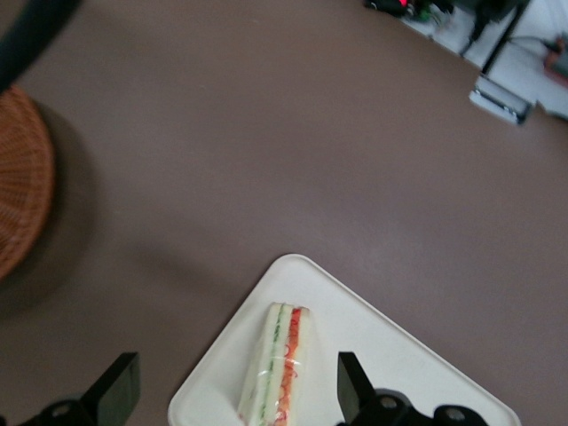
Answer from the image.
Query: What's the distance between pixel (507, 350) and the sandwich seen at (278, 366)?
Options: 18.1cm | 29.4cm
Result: 29.4cm
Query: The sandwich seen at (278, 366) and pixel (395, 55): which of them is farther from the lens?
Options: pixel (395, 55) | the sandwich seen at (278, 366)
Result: pixel (395, 55)
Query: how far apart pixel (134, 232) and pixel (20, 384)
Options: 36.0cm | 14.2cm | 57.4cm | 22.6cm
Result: 22.6cm
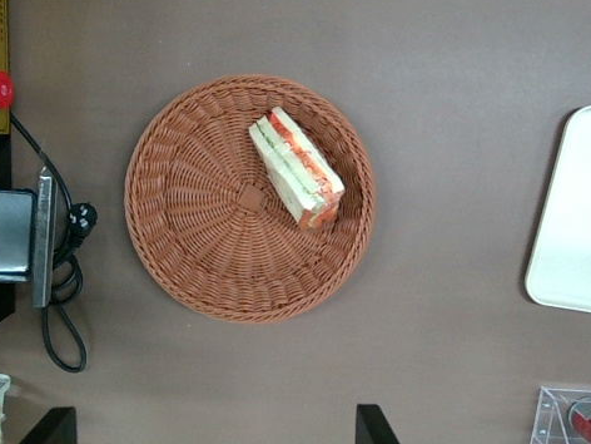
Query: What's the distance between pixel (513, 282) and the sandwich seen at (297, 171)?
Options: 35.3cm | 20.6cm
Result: 35.3cm
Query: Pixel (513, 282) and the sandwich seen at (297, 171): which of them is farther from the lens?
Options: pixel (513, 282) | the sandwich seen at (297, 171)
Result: pixel (513, 282)
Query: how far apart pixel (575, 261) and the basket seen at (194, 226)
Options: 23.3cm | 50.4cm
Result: 50.4cm
